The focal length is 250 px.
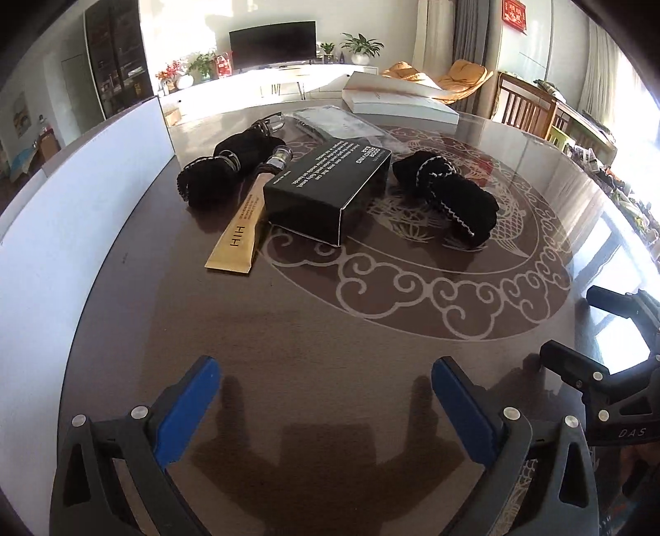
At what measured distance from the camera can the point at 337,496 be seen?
0.09m

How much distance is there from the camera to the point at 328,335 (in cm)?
13.5

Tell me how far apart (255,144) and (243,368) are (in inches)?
7.97

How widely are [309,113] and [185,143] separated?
0.21 metres

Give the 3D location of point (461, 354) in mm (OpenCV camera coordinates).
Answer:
(78, 39, 124)

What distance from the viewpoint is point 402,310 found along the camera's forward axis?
5.60 inches

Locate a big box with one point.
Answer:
(70, 231)

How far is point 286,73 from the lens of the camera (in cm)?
183.9

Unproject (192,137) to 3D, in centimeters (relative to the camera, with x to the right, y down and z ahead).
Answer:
(-22.5, -25.3, 33.8)

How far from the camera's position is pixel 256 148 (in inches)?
8.37

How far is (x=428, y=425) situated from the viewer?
104 millimetres

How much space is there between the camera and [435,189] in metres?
0.17

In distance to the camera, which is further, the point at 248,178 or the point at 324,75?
the point at 324,75

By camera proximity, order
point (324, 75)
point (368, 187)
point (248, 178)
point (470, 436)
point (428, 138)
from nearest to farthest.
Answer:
1. point (470, 436)
2. point (368, 187)
3. point (248, 178)
4. point (428, 138)
5. point (324, 75)

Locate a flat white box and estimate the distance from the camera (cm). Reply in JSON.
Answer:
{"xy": [396, 101], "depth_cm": 35.1}

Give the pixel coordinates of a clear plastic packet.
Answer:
(338, 124)

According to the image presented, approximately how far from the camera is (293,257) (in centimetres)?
16.8

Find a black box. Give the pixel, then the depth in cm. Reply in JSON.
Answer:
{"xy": [330, 190], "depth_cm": 15.2}

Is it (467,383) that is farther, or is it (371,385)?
(371,385)

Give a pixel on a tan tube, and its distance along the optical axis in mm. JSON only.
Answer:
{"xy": [248, 223], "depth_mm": 173}

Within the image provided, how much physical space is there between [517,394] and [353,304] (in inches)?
4.61

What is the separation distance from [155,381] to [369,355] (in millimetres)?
124
